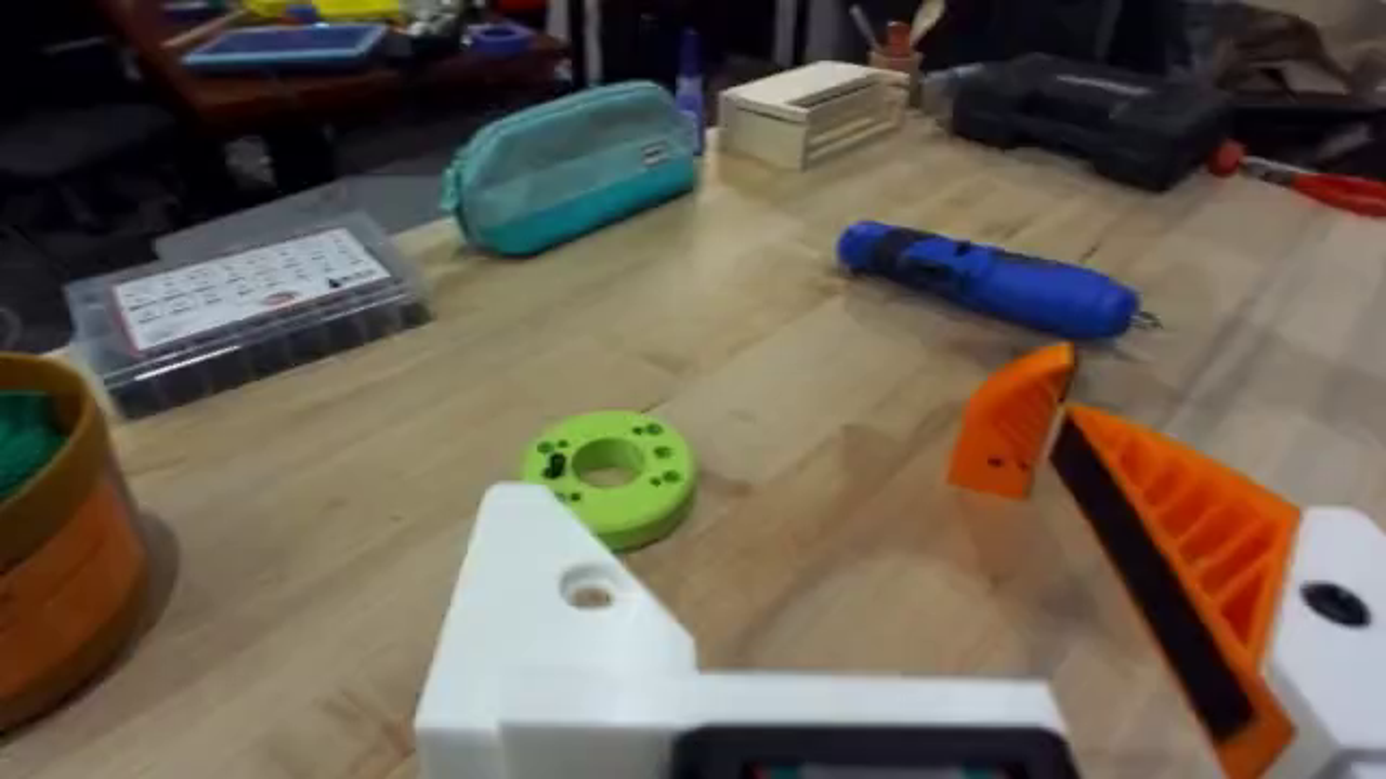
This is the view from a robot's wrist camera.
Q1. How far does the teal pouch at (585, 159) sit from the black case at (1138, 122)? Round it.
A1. 20 in

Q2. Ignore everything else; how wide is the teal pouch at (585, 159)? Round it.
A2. 4 in

